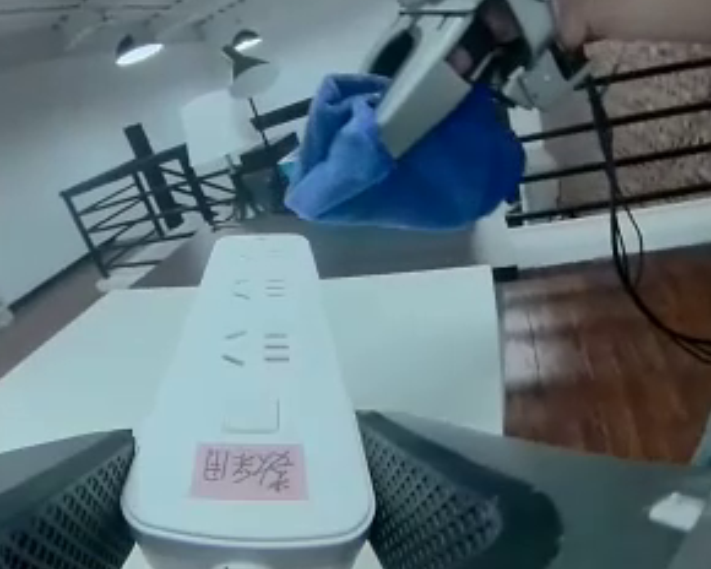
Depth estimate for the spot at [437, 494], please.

About 8 cm

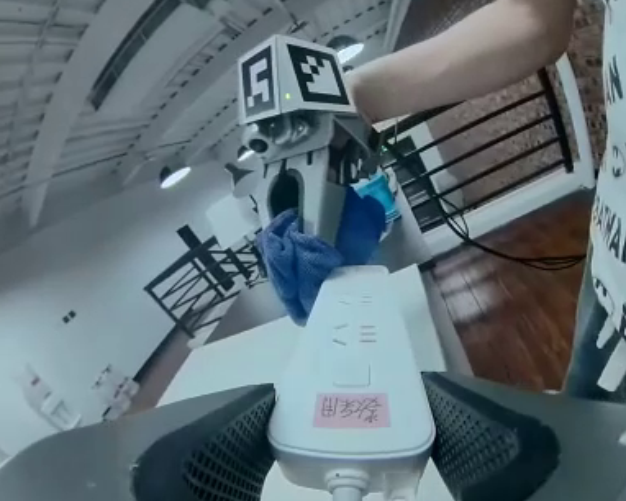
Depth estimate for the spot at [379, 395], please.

About 9 cm

